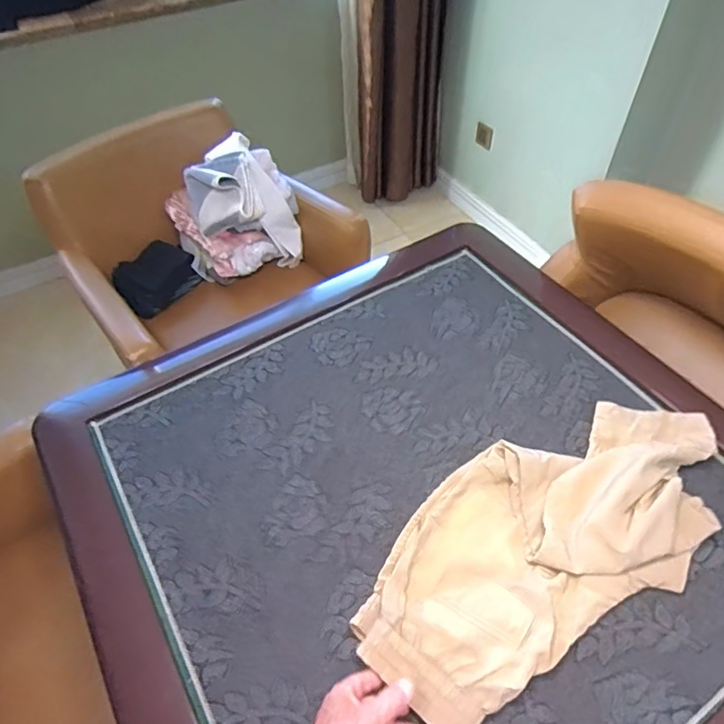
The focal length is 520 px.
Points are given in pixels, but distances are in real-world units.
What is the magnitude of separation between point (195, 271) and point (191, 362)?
61.9 centimetres

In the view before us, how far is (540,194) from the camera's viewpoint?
7.170ft

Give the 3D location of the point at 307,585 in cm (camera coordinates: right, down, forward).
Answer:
(-7.3, 29.7, 68.5)

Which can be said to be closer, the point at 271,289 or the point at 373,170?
the point at 271,289

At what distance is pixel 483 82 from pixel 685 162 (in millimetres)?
856

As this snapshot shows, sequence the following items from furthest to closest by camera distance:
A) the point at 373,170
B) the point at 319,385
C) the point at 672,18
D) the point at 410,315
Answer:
1. the point at 373,170
2. the point at 672,18
3. the point at 410,315
4. the point at 319,385

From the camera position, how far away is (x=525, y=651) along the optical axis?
58.8cm

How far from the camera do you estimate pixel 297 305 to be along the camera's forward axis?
3.415 feet

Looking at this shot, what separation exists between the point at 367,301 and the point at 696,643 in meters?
0.73

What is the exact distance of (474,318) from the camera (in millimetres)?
978

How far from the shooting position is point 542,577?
2.143 ft

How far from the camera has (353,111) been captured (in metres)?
2.26

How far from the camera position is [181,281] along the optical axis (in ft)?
4.82

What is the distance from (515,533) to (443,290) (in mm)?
506

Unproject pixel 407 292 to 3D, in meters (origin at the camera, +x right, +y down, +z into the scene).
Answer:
(0.090, -0.136, 1.036)

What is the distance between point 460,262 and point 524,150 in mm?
1324

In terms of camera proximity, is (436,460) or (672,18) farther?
(672,18)

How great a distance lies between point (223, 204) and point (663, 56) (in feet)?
4.13

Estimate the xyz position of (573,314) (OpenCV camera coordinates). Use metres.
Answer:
(0.459, -0.102, 1.138)

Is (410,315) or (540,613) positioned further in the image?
(410,315)

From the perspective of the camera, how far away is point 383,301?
102.4 cm

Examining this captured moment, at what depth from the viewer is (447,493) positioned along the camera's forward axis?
28.84 inches

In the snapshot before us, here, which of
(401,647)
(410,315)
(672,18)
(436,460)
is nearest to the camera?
(401,647)
